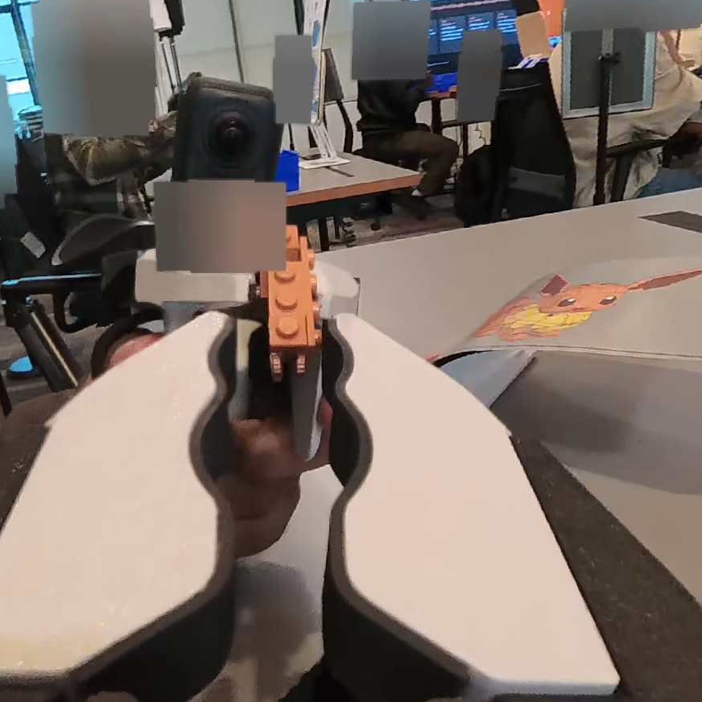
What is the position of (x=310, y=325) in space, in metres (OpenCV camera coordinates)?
(-0.010, -0.005, 0.139)

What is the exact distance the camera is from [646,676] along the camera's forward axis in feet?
0.221

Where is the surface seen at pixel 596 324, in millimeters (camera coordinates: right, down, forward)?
(113, -11, 322)

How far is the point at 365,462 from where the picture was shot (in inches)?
3.59

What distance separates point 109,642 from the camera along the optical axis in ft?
0.207

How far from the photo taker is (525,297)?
396mm

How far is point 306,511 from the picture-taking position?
31.0 centimetres

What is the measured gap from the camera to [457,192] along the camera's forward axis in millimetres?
4045

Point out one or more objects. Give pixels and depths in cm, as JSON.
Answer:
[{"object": "booklet", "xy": [621, 311], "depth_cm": 33.1}]

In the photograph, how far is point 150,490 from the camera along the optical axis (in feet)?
0.268

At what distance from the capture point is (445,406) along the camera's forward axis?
10.4 centimetres
